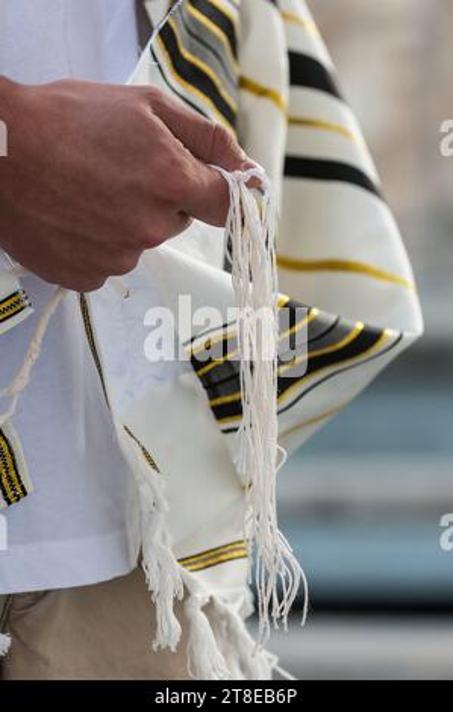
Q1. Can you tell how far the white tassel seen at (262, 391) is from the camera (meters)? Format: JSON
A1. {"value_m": 1.531}

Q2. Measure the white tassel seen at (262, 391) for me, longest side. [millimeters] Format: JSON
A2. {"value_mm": 360}

